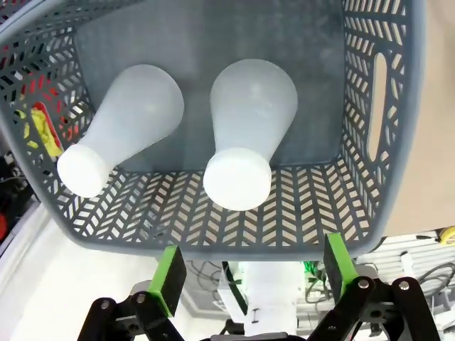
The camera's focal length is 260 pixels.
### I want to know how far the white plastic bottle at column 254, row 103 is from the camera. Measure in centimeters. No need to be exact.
18

